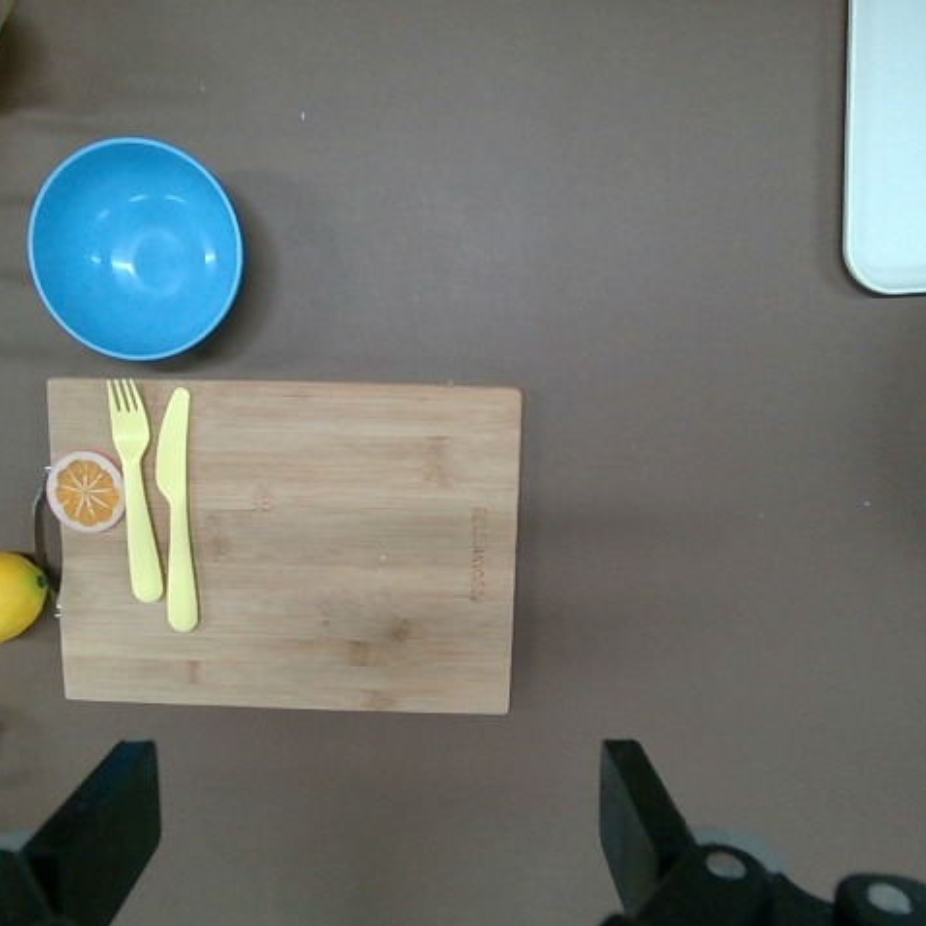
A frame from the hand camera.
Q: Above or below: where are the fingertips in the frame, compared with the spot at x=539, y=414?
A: below
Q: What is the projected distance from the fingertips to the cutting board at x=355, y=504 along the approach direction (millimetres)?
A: 363
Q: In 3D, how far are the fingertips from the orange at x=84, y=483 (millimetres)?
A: 431
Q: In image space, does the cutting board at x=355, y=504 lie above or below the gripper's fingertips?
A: above
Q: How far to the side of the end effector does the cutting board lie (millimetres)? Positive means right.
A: -41
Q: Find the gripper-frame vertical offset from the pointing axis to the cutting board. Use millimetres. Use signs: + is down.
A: -9
